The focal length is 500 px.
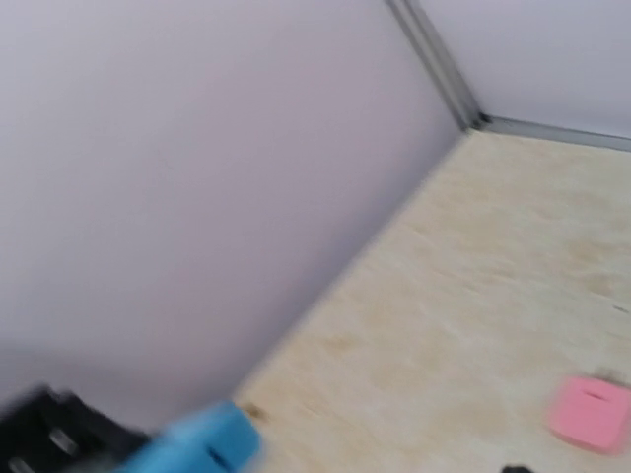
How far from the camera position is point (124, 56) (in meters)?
0.56

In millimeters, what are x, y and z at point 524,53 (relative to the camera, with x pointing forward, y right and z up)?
(615, 283, 243)

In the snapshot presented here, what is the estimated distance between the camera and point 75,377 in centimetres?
62.4

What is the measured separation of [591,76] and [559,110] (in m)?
0.09

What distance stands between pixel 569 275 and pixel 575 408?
16.0cm

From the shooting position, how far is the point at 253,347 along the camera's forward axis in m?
0.74

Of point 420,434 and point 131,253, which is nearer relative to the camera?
point 420,434

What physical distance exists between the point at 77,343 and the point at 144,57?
1.225 ft

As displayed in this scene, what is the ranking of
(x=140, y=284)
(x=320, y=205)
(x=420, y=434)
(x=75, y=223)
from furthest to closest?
(x=320, y=205) → (x=140, y=284) → (x=75, y=223) → (x=420, y=434)

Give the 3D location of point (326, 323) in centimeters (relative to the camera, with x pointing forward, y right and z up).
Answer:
(67.9, 2.2, -11.8)

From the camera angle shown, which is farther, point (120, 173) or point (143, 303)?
point (143, 303)

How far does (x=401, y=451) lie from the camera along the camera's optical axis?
1.563ft

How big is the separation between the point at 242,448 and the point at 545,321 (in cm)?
43.9

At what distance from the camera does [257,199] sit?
68.9 cm

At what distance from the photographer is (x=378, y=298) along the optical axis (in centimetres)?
65.2

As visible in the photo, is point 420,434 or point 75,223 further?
point 75,223

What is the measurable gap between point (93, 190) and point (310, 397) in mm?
367

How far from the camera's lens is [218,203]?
663 mm

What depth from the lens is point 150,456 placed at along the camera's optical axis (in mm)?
137

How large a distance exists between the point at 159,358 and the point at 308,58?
464 mm

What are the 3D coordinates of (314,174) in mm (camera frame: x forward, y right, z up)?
(720, 5, 89)

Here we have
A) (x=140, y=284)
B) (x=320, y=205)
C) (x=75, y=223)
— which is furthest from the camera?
(x=320, y=205)

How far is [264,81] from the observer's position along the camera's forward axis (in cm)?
64.9
